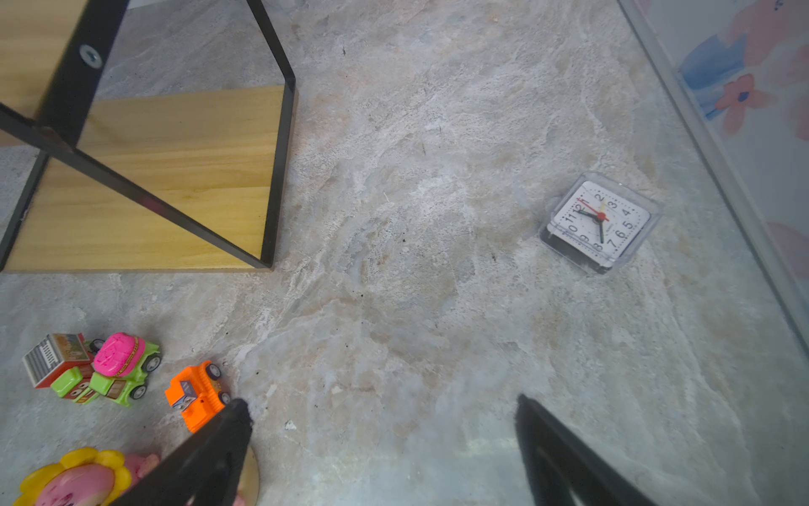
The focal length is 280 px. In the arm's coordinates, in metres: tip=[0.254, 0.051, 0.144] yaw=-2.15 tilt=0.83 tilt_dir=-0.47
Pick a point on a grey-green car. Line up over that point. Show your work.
Grey-green car: pixel (57, 365)
Where the gripper would land: (400, 387)
Error right in the image ~ -0.259 m
Error up in the image ~ 0.014 m
Image right, in the arm's axes = (cos(yaw), sin(yaw)) = (cos(-2.15), sin(-2.15)) = (-0.547, -0.837)
Image up, in the arm's axes = (-sin(yaw), cos(yaw)) = (0.837, -0.547)
Move = error right * image right + error up * image up = -0.259 * (-0.547, -0.837) + 0.014 * (0.837, -0.547) = (0.153, 0.209) m
New position = tip + move = (0.254, 0.051) + (0.153, 0.209) = (0.407, 0.260) m
Length of the move = sqrt(0.153**2 + 0.209**2) = 0.259 m
Lined up to begin with (within 0.02 m)? 0.259 >= 0.02, so no
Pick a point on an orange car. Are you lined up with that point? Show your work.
Orange car: pixel (196, 395)
Where the gripper would land: (400, 387)
Error right in the image ~ -0.150 m
Error up in the image ~ -0.005 m
Image right, in the arm's axes = (cos(yaw), sin(yaw)) = (cos(-2.15), sin(-2.15)) = (-0.547, -0.837)
Image up, in the arm's axes = (-sin(yaw), cos(yaw)) = (0.837, -0.547)
Move = error right * image right + error up * image up = -0.150 * (-0.547, -0.837) + (-0.005) * (0.837, -0.547) = (0.078, 0.128) m
New position = tip + move = (0.254, 0.051) + (0.078, 0.128) = (0.332, 0.179) m
Length of the move = sqrt(0.078**2 + 0.128**2) = 0.150 m
Lined up (within 0.02 m)? 0.150 >= 0.02, so no
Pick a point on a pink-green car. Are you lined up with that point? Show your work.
Pink-green car: pixel (123, 367)
Where the gripper would land: (400, 387)
Error right in the image ~ -0.211 m
Error up in the image ~ 0.014 m
Image right, in the arm's axes = (cos(yaw), sin(yaw)) = (cos(-2.15), sin(-2.15)) = (-0.547, -0.837)
Image up, in the arm's axes = (-sin(yaw), cos(yaw)) = (0.837, -0.547)
Move = error right * image right + error up * image up = -0.211 * (-0.547, -0.837) + 0.014 * (0.837, -0.547) = (0.127, 0.169) m
New position = tip + move = (0.254, 0.051) + (0.127, 0.169) = (0.381, 0.220) m
Length of the move = sqrt(0.127**2 + 0.169**2) = 0.211 m
Lined up (within 0.02 m)? 0.211 >= 0.02, so no
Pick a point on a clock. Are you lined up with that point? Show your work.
Clock: pixel (599, 222)
Where the gripper would land: (400, 387)
Error right in the image ~ 0.153 m
Error up in the image ~ 0.107 m
Image right, in the arm's axes = (cos(yaw), sin(yaw)) = (cos(-2.15), sin(-2.15)) = (-0.547, -0.837)
Image up, in the arm's axes = (-sin(yaw), cos(yaw)) = (0.837, -0.547)
Move = error right * image right + error up * image up = 0.153 * (-0.547, -0.837) + 0.107 * (0.837, -0.547) = (0.006, -0.187) m
New position = tip + move = (0.254, 0.051) + (0.006, -0.187) = (0.260, -0.136) m
Length of the move = sqrt(0.006**2 + (-0.187)**2) = 0.187 m
Lined up (within 0.02 m)? 0.187 >= 0.02, so no
